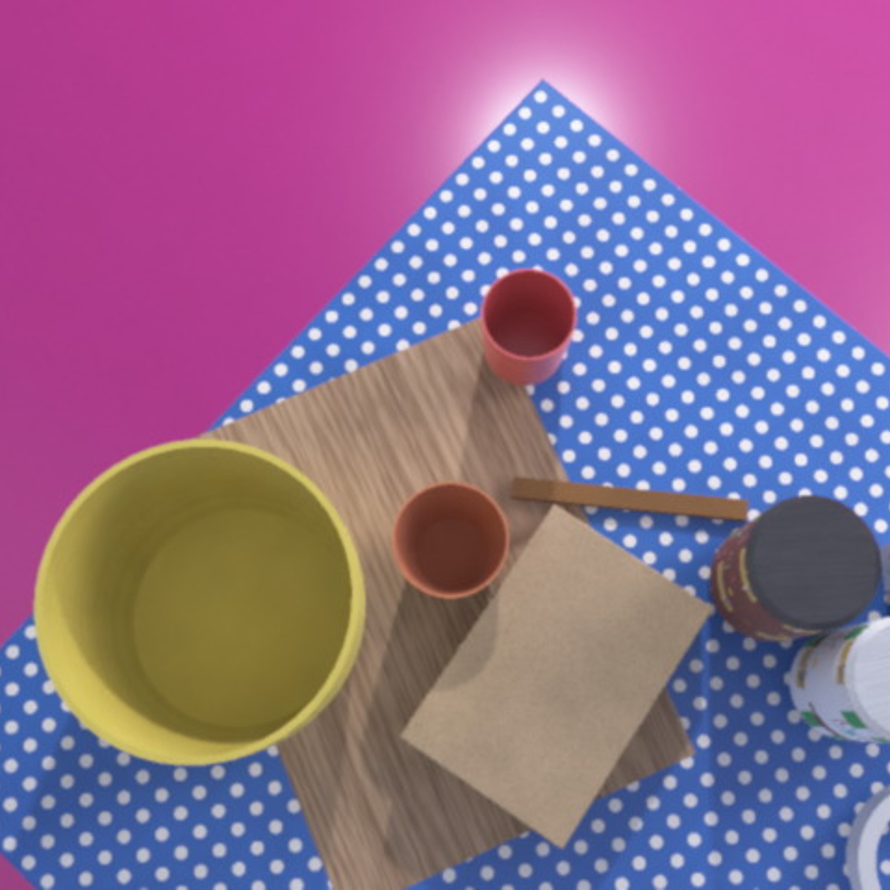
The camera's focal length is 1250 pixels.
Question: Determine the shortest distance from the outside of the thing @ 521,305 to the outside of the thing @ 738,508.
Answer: Approximately 61 millimeters

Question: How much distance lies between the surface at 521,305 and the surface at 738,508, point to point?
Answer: Approximately 189 millimeters

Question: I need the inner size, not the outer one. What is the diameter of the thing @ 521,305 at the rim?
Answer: Approximately 54 millimeters

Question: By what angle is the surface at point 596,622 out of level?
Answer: Approximately 0°

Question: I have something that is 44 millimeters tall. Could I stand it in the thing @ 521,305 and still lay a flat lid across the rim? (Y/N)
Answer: Y

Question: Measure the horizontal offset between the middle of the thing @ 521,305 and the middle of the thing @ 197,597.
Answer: Approximately 247 millimeters

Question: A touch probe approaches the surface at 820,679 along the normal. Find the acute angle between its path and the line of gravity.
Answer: Approximately 90°

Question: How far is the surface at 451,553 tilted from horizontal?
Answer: Approximately 0°

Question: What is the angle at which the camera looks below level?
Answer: Approximately 78°

